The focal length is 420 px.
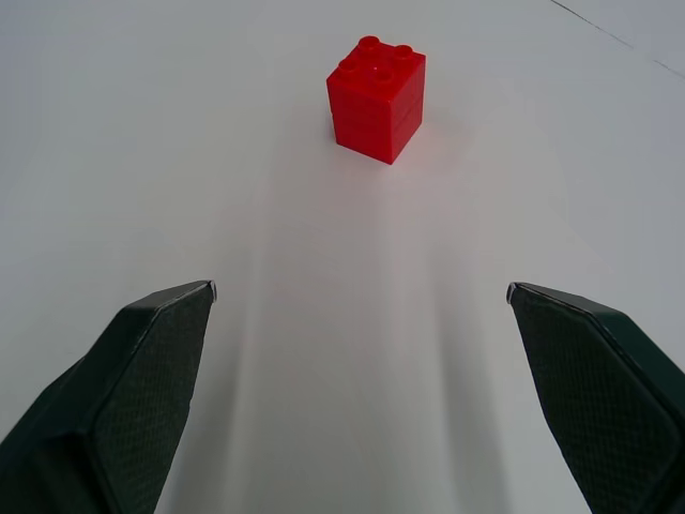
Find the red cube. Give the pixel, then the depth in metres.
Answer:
[377,96], 0.168 metres

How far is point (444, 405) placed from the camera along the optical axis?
14.3 cm

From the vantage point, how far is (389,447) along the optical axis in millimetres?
139

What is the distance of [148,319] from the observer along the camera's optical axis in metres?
0.070

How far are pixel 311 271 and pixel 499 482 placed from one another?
9.9cm

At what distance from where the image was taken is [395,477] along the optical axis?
0.440 ft

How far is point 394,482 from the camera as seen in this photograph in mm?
133

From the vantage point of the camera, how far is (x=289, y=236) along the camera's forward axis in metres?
0.186

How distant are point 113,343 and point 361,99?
139mm

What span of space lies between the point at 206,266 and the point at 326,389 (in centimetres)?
7.5

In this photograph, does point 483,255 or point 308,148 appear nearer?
point 483,255

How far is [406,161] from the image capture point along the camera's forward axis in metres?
0.199

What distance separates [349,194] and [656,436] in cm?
15.1

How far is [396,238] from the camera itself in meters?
0.179

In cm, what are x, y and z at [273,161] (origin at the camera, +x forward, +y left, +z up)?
(20.8, 3.2, 4.6)

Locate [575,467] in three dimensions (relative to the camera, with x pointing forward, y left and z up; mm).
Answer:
(74, -42, -37)

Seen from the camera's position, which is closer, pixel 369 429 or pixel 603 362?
pixel 603 362

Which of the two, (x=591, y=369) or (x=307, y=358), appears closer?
(x=591, y=369)
